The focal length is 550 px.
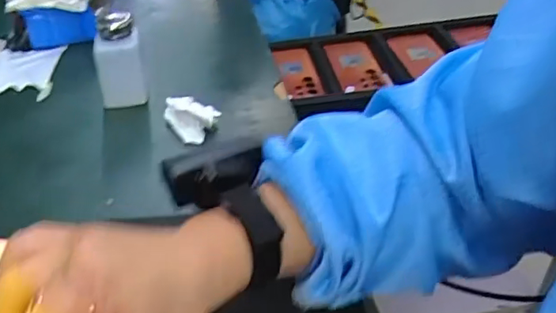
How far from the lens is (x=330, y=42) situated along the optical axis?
1.080m

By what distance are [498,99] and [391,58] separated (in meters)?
0.765

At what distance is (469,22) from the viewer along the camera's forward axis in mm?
1090

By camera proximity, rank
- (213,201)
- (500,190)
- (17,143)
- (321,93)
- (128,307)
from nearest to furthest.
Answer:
(128,307) → (500,190) → (213,201) → (17,143) → (321,93)

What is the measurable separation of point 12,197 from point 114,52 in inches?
7.49

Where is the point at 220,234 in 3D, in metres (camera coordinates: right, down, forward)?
(-0.035, 0.046, 0.329)

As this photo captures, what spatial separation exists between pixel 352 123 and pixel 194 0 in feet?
2.057

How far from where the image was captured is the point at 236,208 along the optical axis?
34.4 centimetres

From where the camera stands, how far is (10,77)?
67.3cm

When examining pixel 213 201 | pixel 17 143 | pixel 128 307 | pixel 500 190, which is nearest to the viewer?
pixel 128 307

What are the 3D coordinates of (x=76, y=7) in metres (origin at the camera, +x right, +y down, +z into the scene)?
(-0.276, -0.204, 0.710)

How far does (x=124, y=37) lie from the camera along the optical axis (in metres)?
0.589

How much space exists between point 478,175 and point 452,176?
22mm

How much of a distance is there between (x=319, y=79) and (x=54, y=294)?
2.505 feet

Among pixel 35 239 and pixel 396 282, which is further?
pixel 396 282

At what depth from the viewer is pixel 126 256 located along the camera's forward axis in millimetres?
295

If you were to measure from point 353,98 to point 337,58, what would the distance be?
18.1cm

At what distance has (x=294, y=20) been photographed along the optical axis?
1236 mm

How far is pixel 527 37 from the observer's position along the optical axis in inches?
12.30

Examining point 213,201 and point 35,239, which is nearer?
point 35,239

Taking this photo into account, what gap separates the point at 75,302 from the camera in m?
0.277

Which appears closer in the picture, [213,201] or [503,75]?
[503,75]

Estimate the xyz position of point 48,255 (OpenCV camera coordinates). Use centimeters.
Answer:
(-12.5, 5.4, 28.9)
